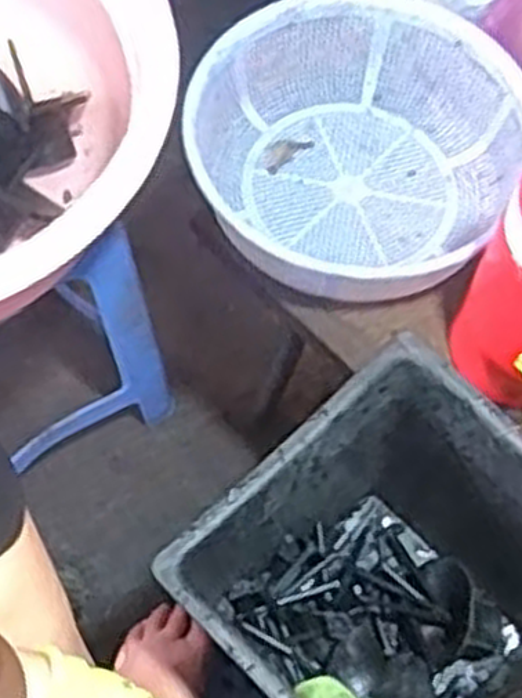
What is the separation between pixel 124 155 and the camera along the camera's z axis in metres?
0.720

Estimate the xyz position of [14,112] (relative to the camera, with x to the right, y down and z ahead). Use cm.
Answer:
(-18.8, -17.9, 79.6)

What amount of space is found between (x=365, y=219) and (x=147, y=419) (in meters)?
0.494

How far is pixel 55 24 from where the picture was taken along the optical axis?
850mm

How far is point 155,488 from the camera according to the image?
1.214 m

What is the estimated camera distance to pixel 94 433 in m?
1.252

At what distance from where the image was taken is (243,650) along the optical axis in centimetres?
63.4

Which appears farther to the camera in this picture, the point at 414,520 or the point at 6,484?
the point at 414,520

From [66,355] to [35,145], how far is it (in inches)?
19.48

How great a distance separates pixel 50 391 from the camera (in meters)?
1.271

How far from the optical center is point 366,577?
84.5cm

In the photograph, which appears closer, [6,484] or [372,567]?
[6,484]

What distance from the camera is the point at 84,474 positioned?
1.224 m

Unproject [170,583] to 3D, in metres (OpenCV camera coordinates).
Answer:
(-0.057, 0.148, 0.653)

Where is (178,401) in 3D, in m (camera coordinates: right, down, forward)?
(-0.101, 0.064, 1.272)

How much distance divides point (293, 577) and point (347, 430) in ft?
0.496

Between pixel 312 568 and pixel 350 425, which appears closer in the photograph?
pixel 350 425

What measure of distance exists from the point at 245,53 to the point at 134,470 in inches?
21.24

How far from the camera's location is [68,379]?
1.268 m

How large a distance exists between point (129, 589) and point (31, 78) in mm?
587

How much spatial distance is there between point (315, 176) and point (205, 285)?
40.9 centimetres

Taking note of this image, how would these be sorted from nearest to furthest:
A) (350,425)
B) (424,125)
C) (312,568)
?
(350,425), (312,568), (424,125)

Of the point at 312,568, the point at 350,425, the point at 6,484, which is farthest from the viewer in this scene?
the point at 312,568
